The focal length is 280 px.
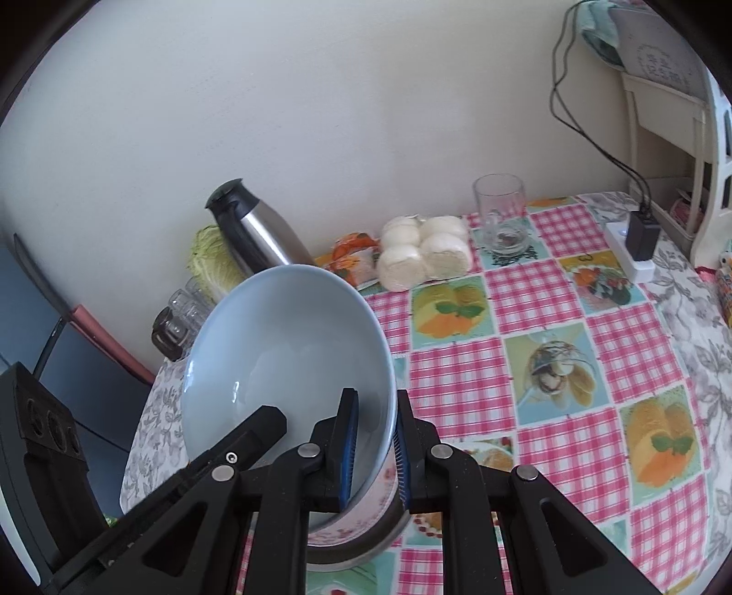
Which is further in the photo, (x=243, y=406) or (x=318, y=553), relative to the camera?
(x=318, y=553)

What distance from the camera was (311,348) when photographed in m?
0.146

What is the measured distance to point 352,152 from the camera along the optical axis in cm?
47.8

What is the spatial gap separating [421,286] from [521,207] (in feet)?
0.673

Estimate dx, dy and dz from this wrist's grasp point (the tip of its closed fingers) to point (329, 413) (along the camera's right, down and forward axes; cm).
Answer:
(-2.2, 0.9, 0.5)

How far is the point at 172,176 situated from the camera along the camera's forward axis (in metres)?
0.495

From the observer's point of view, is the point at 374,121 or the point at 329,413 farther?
the point at 374,121

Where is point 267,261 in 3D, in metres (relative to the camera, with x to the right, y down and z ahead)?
(-0.178, -0.106, 0.453)

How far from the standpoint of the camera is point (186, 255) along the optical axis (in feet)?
2.248

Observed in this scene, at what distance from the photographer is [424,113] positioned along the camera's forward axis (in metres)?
0.406

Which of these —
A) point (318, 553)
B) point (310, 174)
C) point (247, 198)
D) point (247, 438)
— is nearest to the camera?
point (247, 438)

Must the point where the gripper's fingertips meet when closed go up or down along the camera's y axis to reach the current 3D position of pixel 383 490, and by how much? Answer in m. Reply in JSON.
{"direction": "down", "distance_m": 0.125}

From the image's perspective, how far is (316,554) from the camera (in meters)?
0.195

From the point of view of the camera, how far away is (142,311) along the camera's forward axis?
900 mm

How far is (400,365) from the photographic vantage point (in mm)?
372

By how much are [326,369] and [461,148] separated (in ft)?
1.697

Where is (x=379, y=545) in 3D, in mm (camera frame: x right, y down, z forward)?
(8, 189, 185)

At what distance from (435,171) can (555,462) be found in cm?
53.0

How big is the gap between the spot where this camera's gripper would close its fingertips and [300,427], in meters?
0.044

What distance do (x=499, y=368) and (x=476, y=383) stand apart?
0.035 m

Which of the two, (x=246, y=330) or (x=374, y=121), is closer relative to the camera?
(x=246, y=330)

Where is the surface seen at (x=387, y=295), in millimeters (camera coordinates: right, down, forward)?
(28, -45, 464)

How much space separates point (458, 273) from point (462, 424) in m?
0.232

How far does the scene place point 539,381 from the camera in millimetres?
278

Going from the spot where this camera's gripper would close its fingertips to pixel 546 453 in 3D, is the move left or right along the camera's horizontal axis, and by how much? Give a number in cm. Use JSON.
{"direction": "right", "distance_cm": 18.0}

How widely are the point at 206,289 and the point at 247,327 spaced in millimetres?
484

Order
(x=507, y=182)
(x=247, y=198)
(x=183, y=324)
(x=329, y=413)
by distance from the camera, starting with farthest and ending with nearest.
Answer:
(x=183, y=324) → (x=247, y=198) → (x=507, y=182) → (x=329, y=413)
